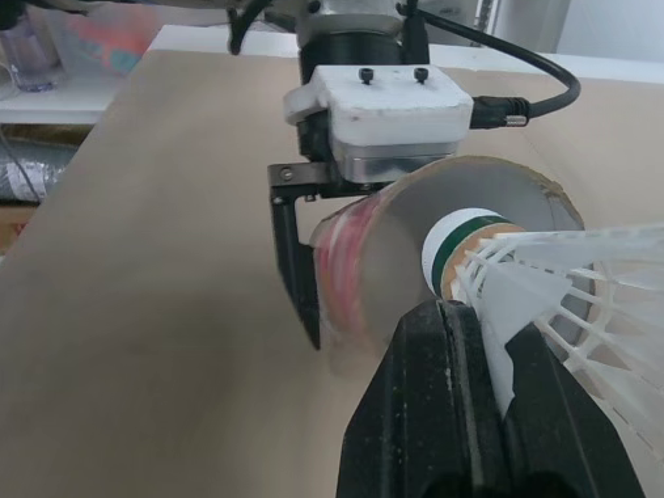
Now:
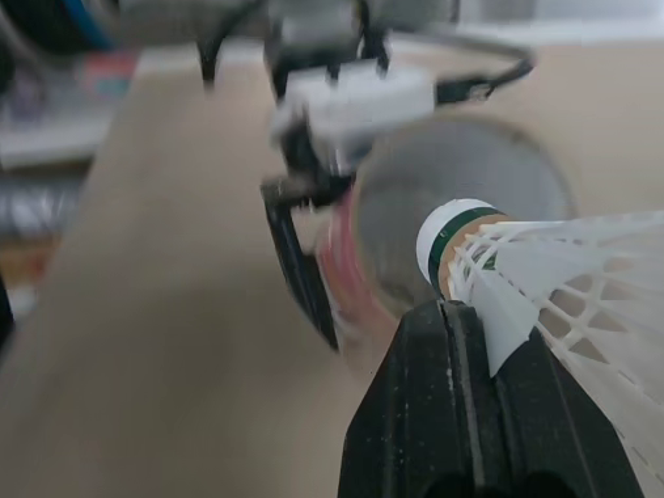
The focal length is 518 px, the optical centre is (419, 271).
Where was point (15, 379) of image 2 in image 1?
out of view
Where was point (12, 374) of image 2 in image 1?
out of view
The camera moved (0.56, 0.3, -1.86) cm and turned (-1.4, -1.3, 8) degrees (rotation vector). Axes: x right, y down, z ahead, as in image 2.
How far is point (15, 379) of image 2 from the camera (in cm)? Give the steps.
Match in image 1: out of view, so can't triangulate
Estimated depth ≈ 26.7 cm
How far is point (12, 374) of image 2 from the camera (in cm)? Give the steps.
Match in image 1: out of view, so can't triangulate
Estimated depth ≈ 27.0 cm
